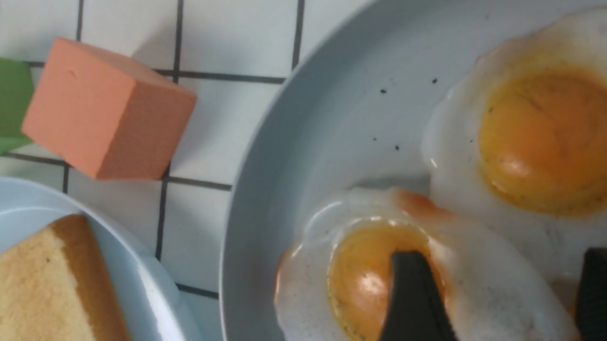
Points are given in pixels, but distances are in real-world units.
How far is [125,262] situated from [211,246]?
0.119 ft

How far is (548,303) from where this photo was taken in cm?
12.1

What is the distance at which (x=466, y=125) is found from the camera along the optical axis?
0.469 feet

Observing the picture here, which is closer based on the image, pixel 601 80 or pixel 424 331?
pixel 424 331

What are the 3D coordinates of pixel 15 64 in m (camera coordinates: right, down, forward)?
(-0.123, -0.045, 0.210)

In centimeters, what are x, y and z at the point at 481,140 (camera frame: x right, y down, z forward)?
(5.2, -0.9, 14.1)

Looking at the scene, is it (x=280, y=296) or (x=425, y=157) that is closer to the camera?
(x=425, y=157)

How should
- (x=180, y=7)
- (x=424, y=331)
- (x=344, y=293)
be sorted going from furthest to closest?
1. (x=180, y=7)
2. (x=344, y=293)
3. (x=424, y=331)

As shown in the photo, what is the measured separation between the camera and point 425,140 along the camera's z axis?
14.8cm

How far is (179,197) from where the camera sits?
18.9cm

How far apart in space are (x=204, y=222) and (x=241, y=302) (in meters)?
0.036

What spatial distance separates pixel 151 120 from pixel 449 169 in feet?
0.333

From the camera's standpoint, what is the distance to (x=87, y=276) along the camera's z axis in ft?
0.602

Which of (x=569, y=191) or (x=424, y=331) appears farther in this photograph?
(x=569, y=191)

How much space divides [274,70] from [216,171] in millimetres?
44

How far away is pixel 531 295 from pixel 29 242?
6.81 inches

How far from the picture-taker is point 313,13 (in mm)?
170

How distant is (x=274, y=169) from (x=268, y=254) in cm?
3.0

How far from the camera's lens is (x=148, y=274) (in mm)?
175

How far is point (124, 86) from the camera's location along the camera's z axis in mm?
157

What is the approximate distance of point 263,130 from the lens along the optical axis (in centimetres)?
15.9

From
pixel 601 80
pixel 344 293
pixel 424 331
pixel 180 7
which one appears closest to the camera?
pixel 424 331

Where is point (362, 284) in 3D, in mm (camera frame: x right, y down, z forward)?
(18, 35, 147)
